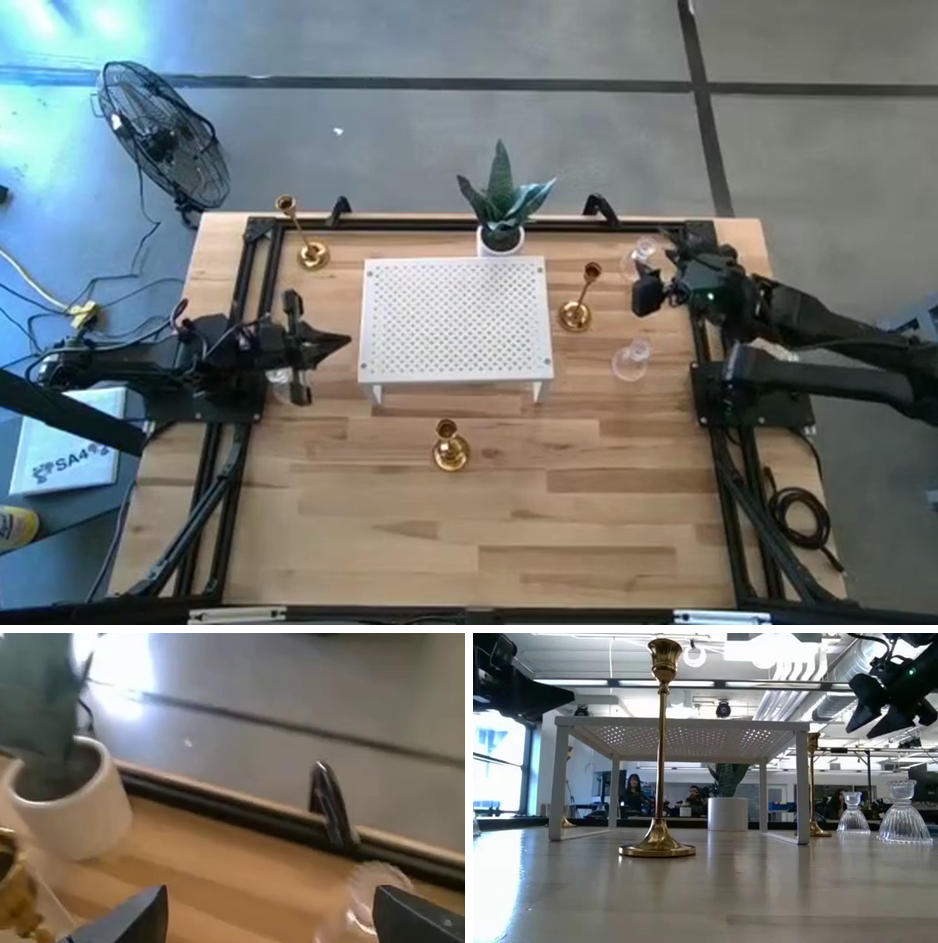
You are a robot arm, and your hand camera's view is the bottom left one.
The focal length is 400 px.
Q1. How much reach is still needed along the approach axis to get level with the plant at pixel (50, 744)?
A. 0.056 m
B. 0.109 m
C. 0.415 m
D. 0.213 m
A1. D.

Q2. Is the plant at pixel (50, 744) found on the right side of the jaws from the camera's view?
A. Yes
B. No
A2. B.

